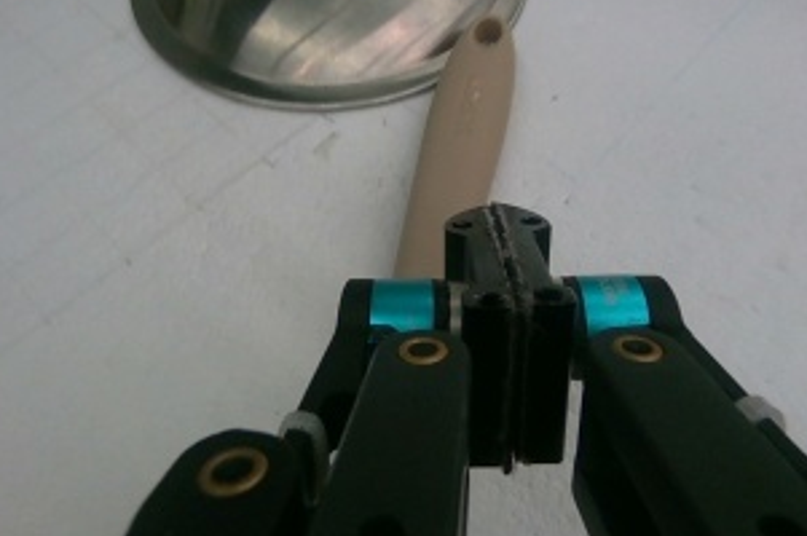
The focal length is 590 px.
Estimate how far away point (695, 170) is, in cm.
17.8
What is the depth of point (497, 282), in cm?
7.9
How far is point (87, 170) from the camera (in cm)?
17.2
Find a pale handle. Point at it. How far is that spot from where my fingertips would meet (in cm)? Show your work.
Where the fingertips would meet: pixel (477, 269), depth ≈ 11.2 cm
Pale handle: pixel (465, 129), depth ≈ 17.1 cm
Forward = object depth − fingertip depth = 17.1 − 11.2 = 5.9 cm
Right of the fingertips ≈ 0.1 cm
Down from the fingertips ≈ -3.7 cm
Straight-line distance = √(forward² + right² + down²) = √(5.9² + 0.1² + (-3.7)²) = 7.0 cm
